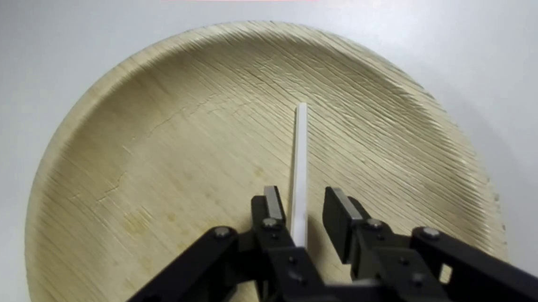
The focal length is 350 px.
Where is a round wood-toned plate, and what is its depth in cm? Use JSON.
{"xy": [171, 144], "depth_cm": 20.1}
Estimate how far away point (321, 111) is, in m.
0.199
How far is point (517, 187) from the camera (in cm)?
19.9
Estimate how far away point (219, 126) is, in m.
0.202
